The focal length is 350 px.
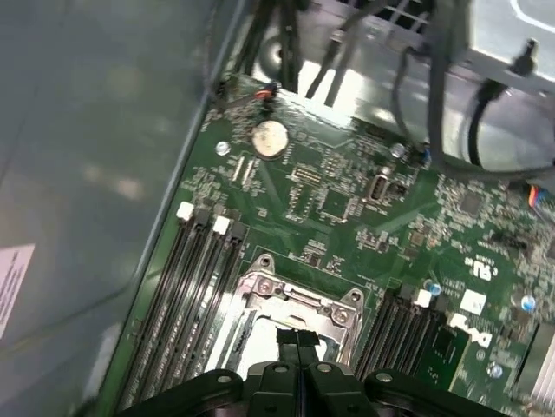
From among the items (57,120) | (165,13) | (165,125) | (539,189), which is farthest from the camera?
(539,189)

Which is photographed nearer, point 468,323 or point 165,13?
point 165,13

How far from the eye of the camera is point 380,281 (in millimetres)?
202

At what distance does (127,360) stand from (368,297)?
0.15 metres

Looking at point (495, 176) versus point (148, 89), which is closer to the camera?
point (148, 89)

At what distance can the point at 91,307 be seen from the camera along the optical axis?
0.15 meters

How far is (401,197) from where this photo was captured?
202 millimetres

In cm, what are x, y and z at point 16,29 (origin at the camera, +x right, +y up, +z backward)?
(-5.2, 3.7, -6.8)

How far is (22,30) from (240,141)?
5.32 inches

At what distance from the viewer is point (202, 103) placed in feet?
0.63

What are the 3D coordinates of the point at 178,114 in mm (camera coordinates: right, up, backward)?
(-48, 49, -168)

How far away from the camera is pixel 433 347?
0.631 feet

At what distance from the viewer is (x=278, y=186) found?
7.93 inches

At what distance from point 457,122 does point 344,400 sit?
0.19 m

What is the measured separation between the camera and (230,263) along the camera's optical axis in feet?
0.66

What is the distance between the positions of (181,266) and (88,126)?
11.2 centimetres

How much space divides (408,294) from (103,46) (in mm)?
174

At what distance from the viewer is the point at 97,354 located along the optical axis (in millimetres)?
185

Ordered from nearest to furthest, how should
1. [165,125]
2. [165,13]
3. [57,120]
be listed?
[57,120]
[165,13]
[165,125]

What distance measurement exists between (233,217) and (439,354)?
13.6 cm

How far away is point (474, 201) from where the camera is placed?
0.662 ft

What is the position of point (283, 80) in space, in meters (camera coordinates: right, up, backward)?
(0.004, 0.082, -0.210)

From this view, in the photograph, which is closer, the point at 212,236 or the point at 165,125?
the point at 165,125
